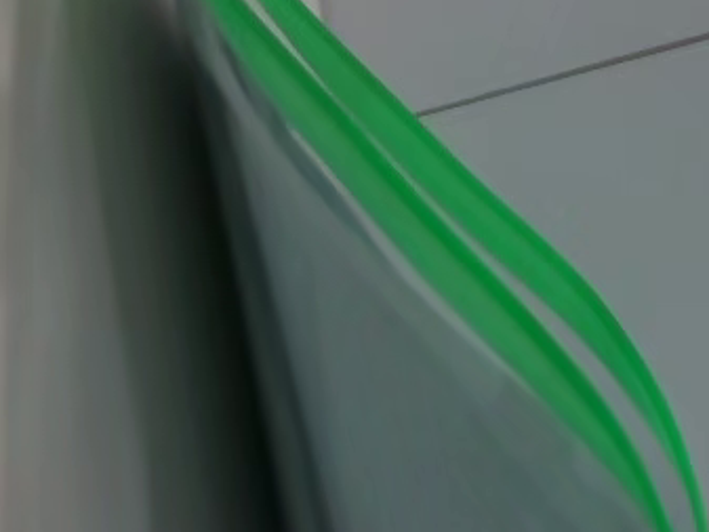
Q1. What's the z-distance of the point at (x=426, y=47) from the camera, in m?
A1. Roughly 0.567 m from the viewpoint.

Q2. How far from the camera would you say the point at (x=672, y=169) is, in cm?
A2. The point at (x=672, y=169) sits about 51.1 cm away.

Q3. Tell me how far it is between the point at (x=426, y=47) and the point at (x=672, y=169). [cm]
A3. approx 12.6 cm

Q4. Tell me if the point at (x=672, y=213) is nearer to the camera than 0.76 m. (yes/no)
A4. yes

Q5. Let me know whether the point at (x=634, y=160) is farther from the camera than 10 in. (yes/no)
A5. yes

